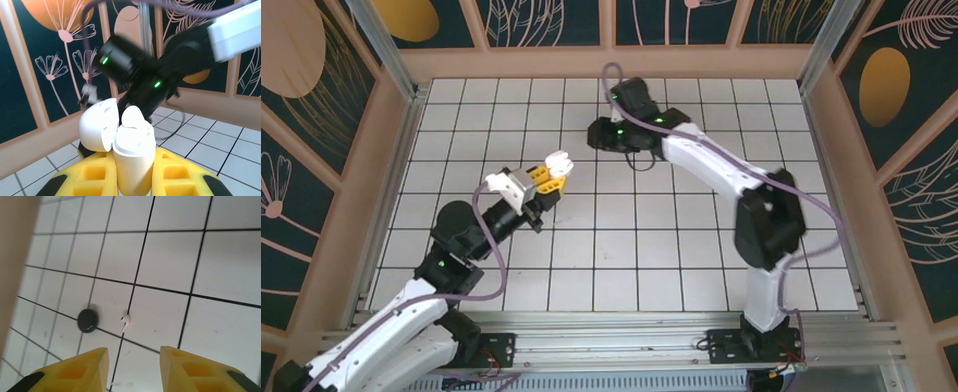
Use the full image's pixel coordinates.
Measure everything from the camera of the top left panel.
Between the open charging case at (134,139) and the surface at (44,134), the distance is 61 cm.
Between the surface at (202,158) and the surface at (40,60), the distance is 62 cm.
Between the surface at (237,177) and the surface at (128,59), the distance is 44 cm.
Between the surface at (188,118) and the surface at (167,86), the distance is 57 cm.
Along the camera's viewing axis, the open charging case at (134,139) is 8 cm out.
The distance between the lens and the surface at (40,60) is 54 cm.
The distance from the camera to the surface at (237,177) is 43 cm.
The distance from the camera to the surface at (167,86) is 23 cm.
